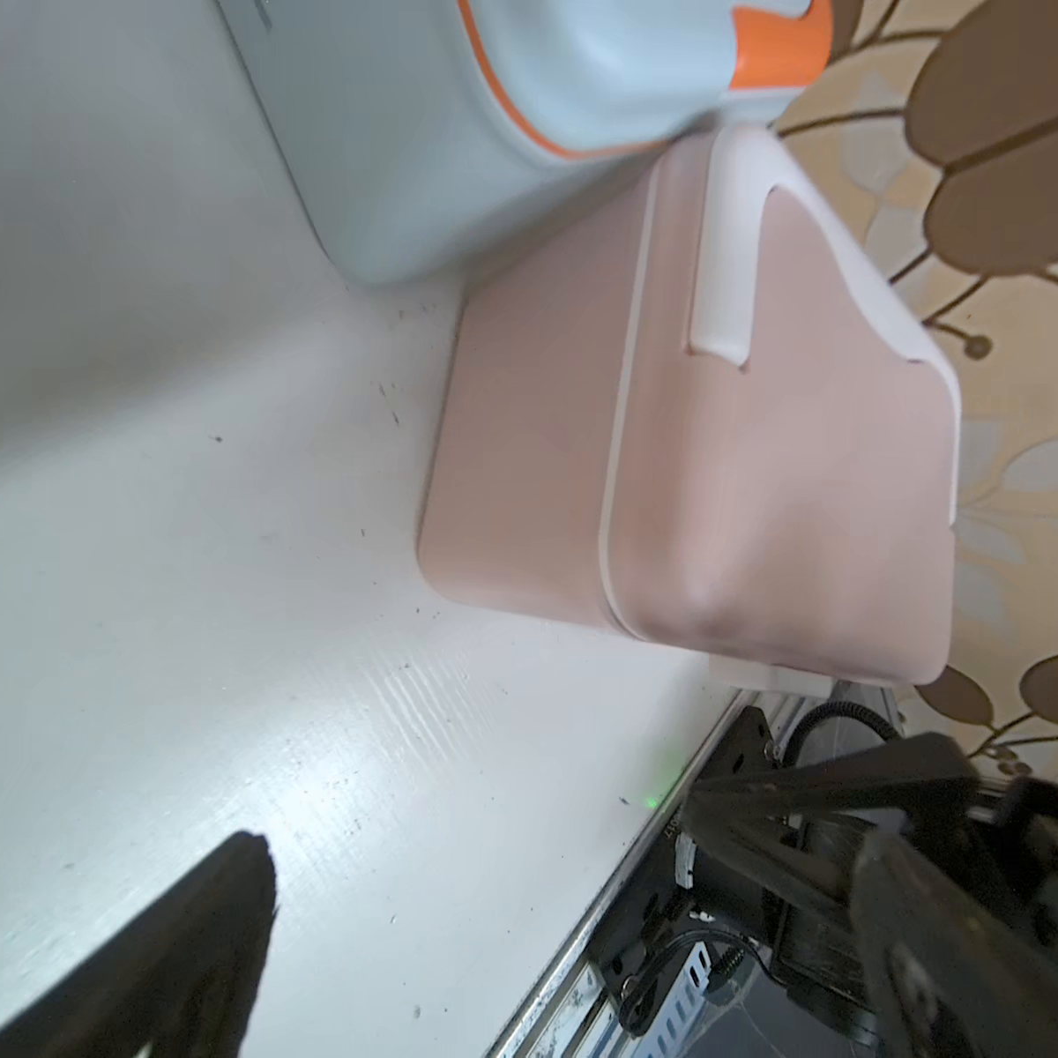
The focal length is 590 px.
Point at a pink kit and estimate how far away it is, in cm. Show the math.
Pixel: (694, 468)
Edges: (673, 645), (772, 135)
Size in pixels = √((772 - 673)² + (645 - 135)²) = 520 px
Real size ≈ 14.6 cm
Depth = focal length × real size / size in pixels = 590 × 14.6 / 520 = 16.6 cm
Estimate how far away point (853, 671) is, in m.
0.226
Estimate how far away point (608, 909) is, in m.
0.338
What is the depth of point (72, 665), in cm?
18.6
